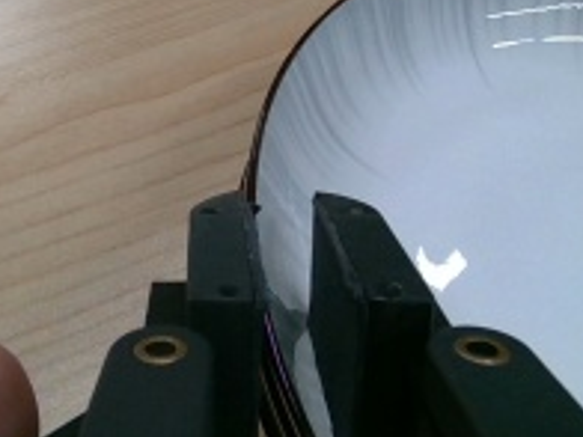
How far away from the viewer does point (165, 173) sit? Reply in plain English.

Measured from the camera, point (165, 173) is 0.169 metres away.

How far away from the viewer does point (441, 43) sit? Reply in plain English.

Measured from the camera, point (441, 43) is 0.167 metres away.

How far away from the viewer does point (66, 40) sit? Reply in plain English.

Measured from the camera, point (66, 40) is 0.191 metres away.

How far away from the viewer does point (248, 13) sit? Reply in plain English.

Measured from the camera, point (248, 13) is 0.213 metres away.

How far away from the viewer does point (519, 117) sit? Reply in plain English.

Measured from the camera, point (519, 117) is 0.176 metres away.

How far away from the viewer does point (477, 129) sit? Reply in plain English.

Measured from the camera, point (477, 129) is 0.171 metres away.

